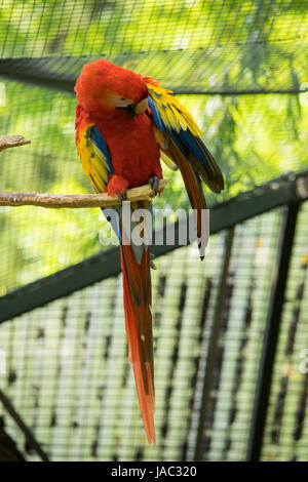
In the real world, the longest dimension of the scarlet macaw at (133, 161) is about 0.80 m.
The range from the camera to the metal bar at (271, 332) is 2.42 m.
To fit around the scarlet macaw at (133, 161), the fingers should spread 0.27 m.
